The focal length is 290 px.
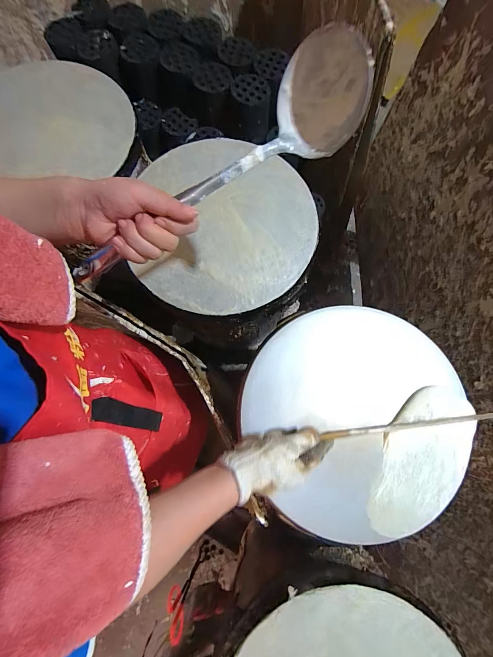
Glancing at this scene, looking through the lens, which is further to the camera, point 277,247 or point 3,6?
point 3,6

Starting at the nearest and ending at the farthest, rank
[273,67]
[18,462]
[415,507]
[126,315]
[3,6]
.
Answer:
[18,462]
[415,507]
[126,315]
[273,67]
[3,6]

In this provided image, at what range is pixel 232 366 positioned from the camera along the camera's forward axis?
1375 mm

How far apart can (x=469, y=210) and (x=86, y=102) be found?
0.91m

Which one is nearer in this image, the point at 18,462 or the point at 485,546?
the point at 18,462

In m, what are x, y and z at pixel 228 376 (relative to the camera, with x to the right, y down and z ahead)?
(-0.084, 0.233, 1.385)

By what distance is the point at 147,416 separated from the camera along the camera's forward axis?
0.48 meters

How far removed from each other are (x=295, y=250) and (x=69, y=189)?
1.284 ft

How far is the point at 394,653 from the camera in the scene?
39.8 centimetres

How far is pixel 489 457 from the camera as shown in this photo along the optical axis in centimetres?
59.4

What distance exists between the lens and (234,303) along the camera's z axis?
0.55 m

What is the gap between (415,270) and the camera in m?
0.89

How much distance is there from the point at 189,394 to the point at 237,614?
46.9 centimetres

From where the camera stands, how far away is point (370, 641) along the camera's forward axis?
40.2 cm

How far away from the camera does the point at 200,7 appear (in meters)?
1.10

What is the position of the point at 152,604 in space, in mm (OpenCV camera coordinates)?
(-395, 1167, 1192)

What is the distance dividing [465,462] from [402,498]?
13.0 centimetres

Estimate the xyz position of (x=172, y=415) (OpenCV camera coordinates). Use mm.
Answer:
(-142, 172, 564)

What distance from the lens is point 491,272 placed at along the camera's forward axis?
62.3cm

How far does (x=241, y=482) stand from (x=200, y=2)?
1541 mm

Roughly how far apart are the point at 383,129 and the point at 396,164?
0.22 metres

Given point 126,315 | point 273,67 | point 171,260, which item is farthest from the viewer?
point 273,67

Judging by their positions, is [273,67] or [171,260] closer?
[171,260]
